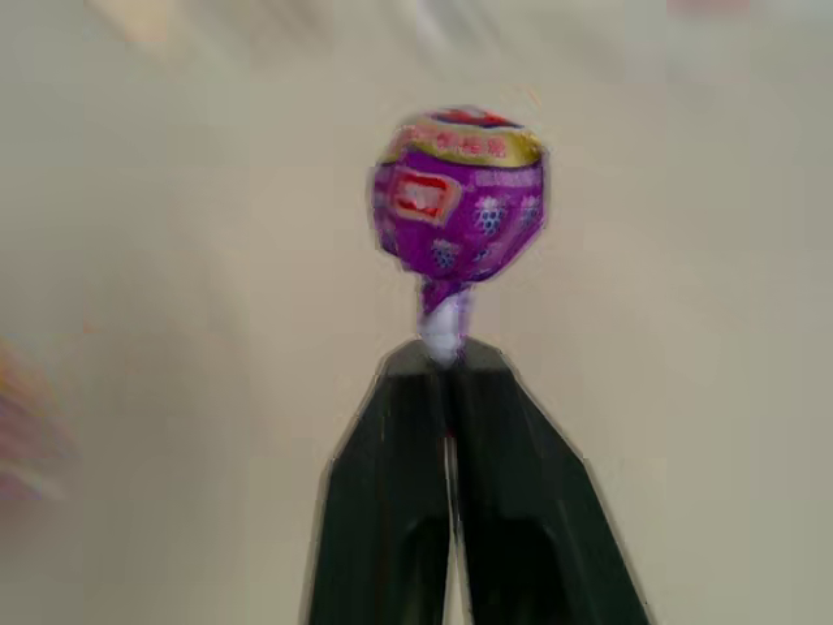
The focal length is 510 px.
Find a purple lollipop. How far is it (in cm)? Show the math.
Pixel: (458, 197)
Endpoints: (374, 174), (509, 263)
Apparent size = √((509 − 374)² + (263 − 174)²) = 162 px
Real size ≈ 2.6 cm
Depth = focal length × real size / apparent size = 510 × 2.6 / 162 = 8.2 cm
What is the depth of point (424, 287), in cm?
8.6
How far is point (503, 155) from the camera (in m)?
0.08
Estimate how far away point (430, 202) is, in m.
0.08
